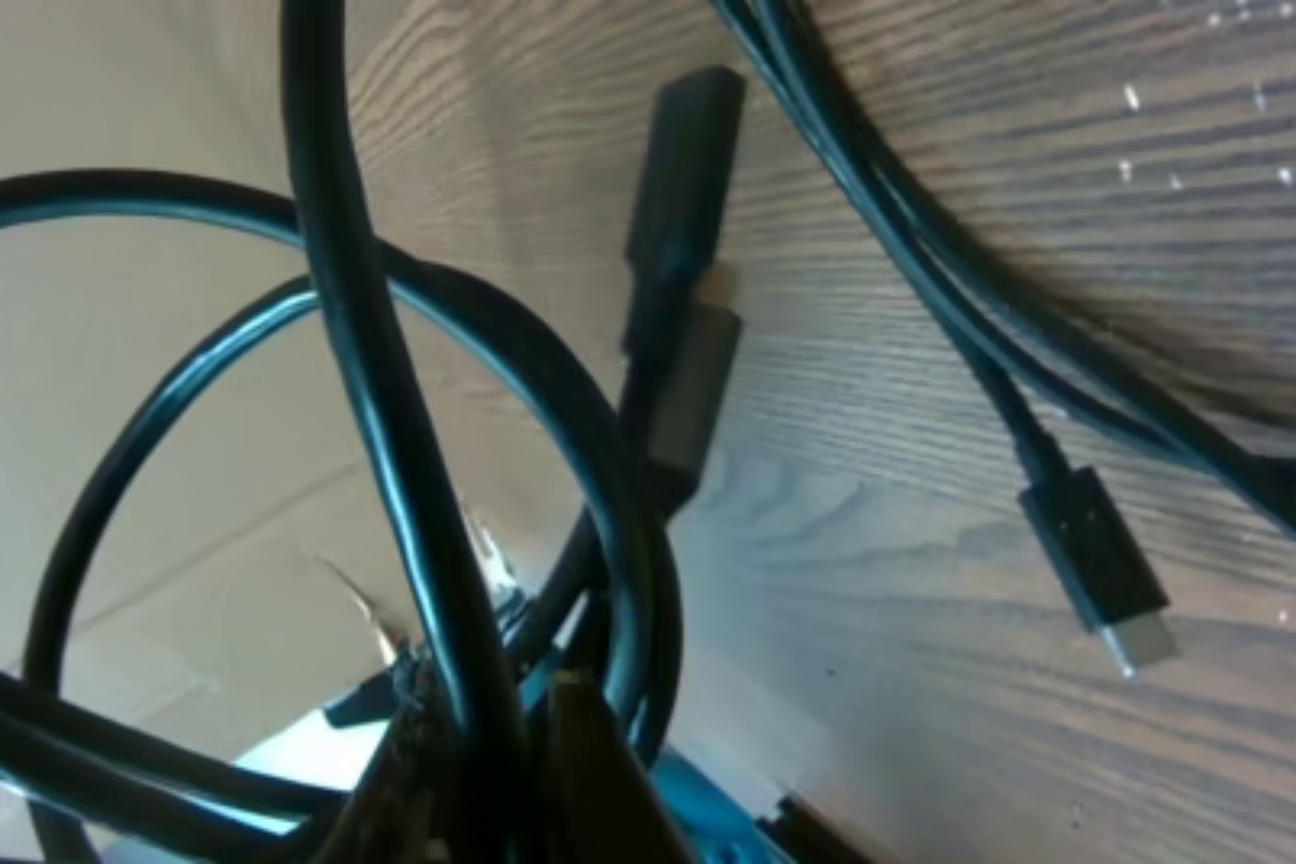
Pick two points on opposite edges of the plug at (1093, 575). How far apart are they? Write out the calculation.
True span ≈ 1.3 cm
Opposite edges: (1065, 590), (1143, 552)
Span in the image = √((1143 - 1065)² + (590 - 552)²) = 87 px
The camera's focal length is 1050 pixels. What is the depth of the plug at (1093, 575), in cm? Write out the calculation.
Distance = focal length × true span / span in the image = 1050 × 1.3 / 87 = 15.7 cm
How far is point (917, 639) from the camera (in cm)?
26.7
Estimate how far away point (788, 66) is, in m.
0.175
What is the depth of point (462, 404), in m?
0.641
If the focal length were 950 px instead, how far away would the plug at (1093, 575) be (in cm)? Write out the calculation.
Distance = focal length × true span / span in the image = 950 × 1.3 / 87 = 14.2 cm
